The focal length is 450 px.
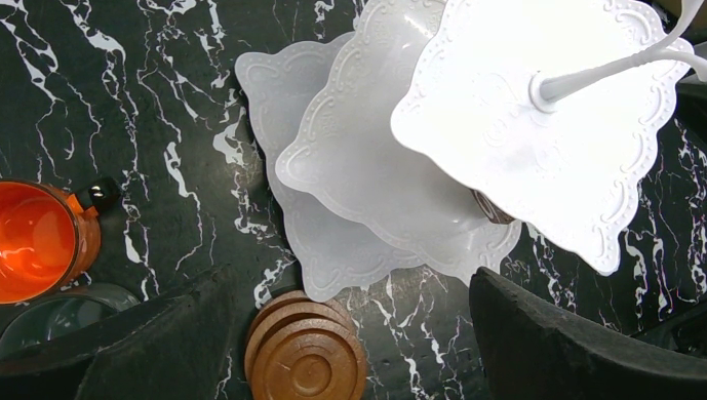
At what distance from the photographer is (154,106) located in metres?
0.413

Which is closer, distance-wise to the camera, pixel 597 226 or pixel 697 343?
pixel 597 226

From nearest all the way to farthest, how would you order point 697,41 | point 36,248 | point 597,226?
1. point 597,226
2. point 697,41
3. point 36,248

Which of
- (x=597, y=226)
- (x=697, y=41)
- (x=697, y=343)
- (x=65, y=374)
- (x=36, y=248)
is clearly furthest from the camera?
(x=697, y=343)

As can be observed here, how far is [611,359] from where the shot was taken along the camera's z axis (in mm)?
68

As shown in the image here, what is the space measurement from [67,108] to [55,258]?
0.132m

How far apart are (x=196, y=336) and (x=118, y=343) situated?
34mm

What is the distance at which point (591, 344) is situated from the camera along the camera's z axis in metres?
0.079

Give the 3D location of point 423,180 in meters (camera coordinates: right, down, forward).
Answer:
(0.054, -0.015, 0.345)

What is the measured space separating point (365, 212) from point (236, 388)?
234 millimetres

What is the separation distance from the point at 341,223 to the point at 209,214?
12.6 centimetres

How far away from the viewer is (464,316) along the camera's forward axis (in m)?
0.498

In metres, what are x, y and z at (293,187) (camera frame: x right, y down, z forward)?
(-0.040, -0.008, 0.301)

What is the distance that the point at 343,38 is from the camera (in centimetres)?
45.1

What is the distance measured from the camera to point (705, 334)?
59.2 centimetres

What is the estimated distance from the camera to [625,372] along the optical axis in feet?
0.202

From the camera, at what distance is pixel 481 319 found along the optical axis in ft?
0.432

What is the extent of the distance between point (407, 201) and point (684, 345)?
520 millimetres

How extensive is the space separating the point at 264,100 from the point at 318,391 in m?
0.283

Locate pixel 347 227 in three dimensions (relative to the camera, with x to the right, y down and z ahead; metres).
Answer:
(-0.006, 0.028, 0.445)

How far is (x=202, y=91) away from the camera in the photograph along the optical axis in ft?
1.398

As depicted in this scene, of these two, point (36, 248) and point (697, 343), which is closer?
point (36, 248)

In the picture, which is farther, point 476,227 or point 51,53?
point 51,53
